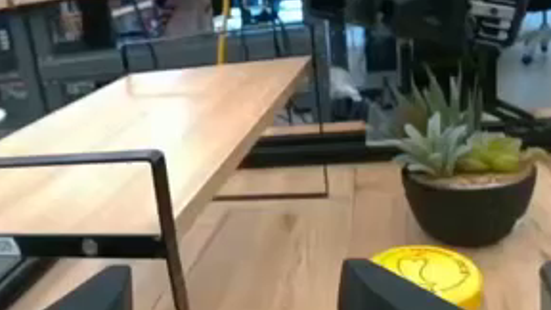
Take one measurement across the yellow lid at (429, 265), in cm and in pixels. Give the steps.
Physical size ≈ 4.1 cm
Endpoints: (394, 248), (482, 291)
Apparent size = sqrt((482 - 394)^2 + (291 - 248)^2) = 98 px
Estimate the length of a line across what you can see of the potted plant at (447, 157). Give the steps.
Physical size ≈ 12.8 cm
Endpoints: (394, 110), (516, 220)
Apparent size = sqrt((516 - 394)^2 + (220 - 110)^2) = 164 px
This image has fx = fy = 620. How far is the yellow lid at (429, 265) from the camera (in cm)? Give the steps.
Depth = focal length * physical size / apparent size = 620 * 4.1 / 98 = 25.9 cm
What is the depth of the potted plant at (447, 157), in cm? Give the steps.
Depth = focal length * physical size / apparent size = 620 * 12.8 / 164 = 48.4 cm
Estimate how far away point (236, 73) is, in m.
0.57
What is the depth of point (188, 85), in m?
0.55
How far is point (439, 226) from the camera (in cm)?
50.0
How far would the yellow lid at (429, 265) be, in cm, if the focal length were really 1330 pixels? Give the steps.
Depth = focal length * physical size / apparent size = 1330 * 4.1 / 98 = 55.6 cm
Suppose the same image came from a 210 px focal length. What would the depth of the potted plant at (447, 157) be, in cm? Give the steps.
Depth = focal length * physical size / apparent size = 210 * 12.8 / 164 = 16.4 cm
